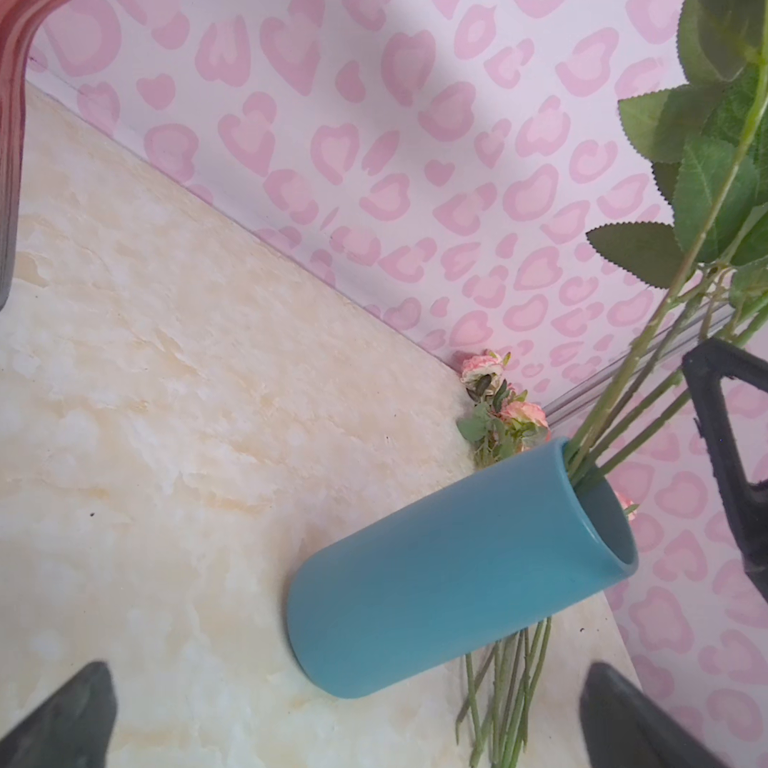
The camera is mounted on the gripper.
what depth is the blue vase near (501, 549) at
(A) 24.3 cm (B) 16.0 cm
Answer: (A)
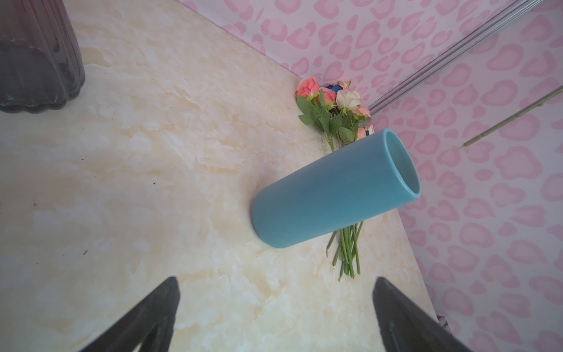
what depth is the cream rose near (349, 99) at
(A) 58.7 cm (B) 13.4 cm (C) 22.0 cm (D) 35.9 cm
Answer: (A)
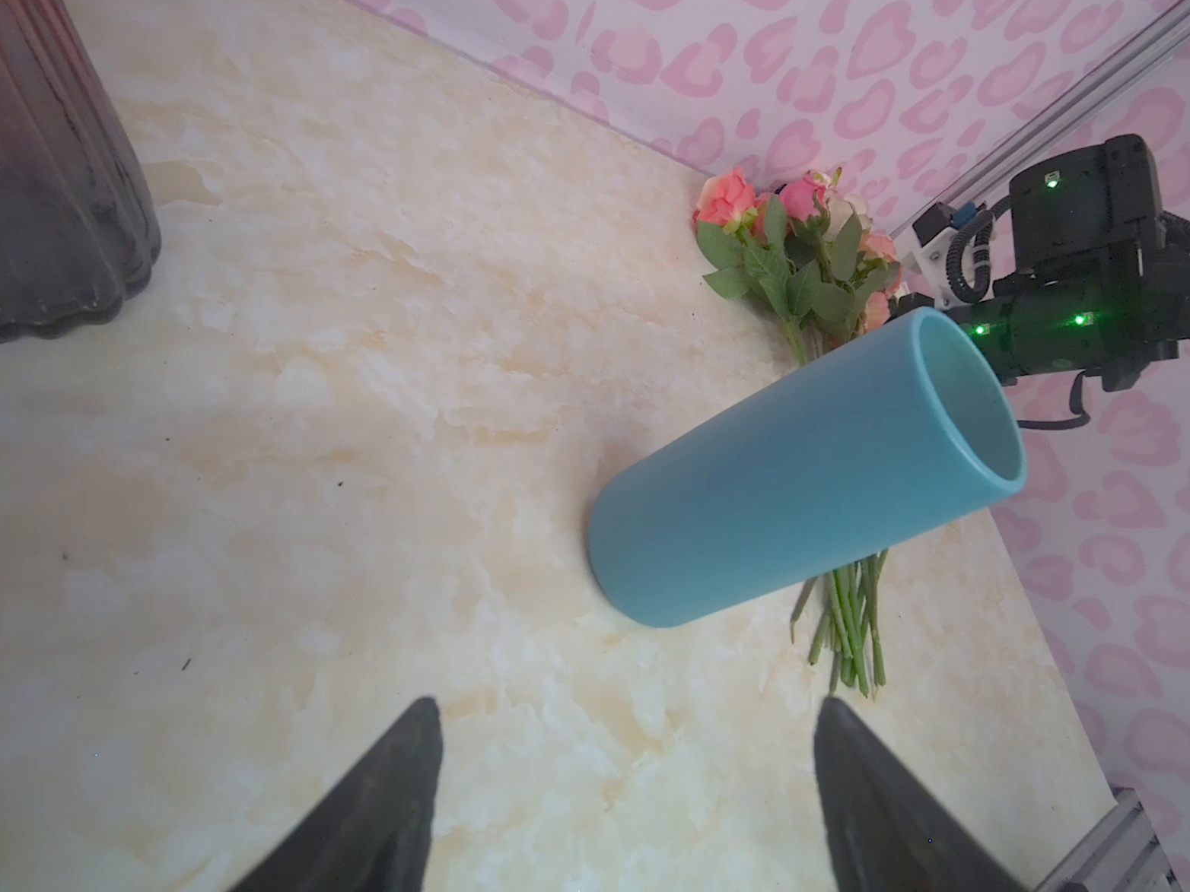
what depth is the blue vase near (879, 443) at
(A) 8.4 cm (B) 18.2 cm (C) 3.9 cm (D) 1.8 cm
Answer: (B)
